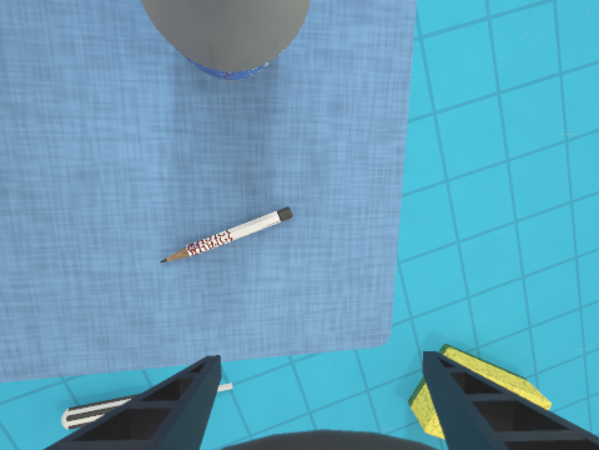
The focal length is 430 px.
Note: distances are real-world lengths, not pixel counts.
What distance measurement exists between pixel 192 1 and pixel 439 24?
22.3 cm

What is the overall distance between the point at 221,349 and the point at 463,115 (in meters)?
0.267

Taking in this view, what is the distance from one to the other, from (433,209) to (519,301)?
0.430 feet

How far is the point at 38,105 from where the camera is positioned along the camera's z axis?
285mm

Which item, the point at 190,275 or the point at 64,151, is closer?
the point at 64,151

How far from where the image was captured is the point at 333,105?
311mm

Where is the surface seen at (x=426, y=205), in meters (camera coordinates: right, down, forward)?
(0.103, -0.016, 0.345)

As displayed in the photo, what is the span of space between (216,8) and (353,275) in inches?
9.69

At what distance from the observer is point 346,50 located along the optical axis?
30.2 centimetres

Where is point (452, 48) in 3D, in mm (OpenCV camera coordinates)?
(114, -131, 313)

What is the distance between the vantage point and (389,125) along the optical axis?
1.055 ft

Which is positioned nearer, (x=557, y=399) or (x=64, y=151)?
(x=64, y=151)

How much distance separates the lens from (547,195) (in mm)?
359

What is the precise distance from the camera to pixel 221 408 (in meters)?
0.368

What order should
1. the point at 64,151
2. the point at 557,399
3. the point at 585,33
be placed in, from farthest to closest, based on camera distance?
the point at 557,399 > the point at 585,33 > the point at 64,151

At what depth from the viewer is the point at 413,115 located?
0.323 metres

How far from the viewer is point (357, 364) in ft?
1.235
